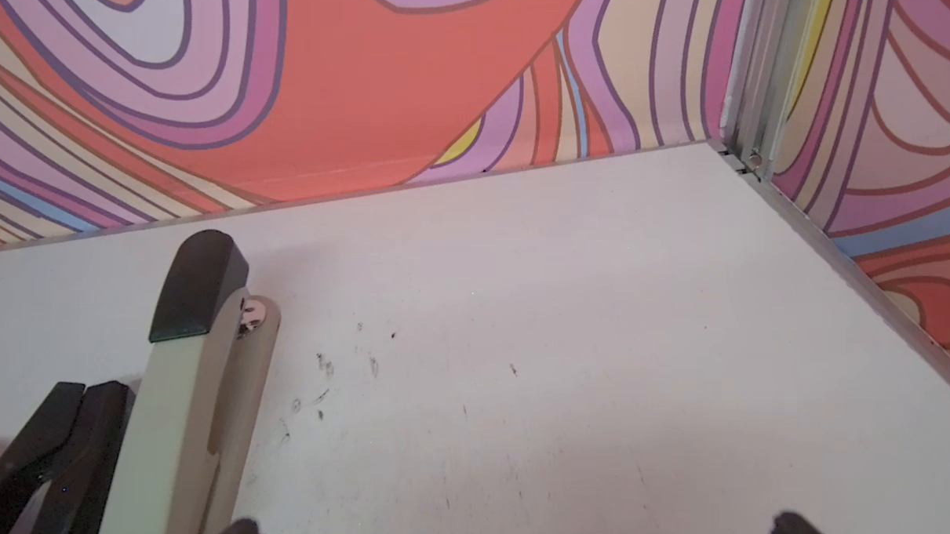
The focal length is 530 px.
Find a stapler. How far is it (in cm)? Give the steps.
Location: (213, 329)
Opposite edges: (136, 402), (252, 431)
Span in the image = √((252 - 136)² + (431 - 402)²) = 120 px
True span ≈ 5.2 cm
Depth = focal length × true span / span in the image = 530 × 5.2 / 120 = 23.0 cm
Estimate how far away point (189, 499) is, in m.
0.204
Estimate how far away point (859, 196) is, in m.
0.380
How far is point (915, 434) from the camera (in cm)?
23.8
